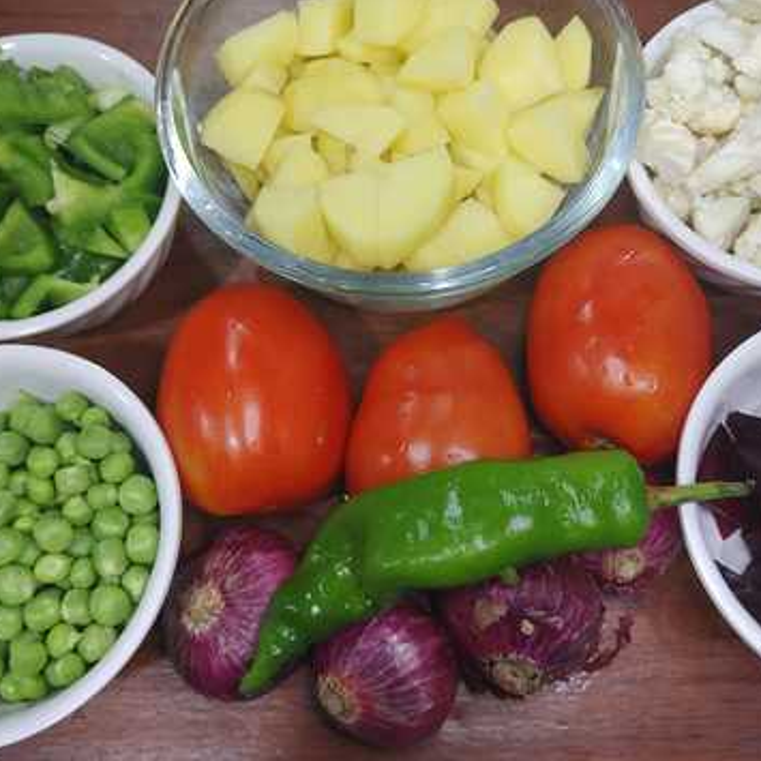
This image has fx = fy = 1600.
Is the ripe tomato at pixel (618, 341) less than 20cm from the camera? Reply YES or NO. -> NO
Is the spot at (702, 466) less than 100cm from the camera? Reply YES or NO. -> YES
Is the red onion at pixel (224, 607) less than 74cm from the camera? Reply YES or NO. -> YES
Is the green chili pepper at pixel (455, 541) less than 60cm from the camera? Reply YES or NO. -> YES
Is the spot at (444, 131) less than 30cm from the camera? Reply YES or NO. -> NO
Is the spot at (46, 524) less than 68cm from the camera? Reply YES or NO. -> YES
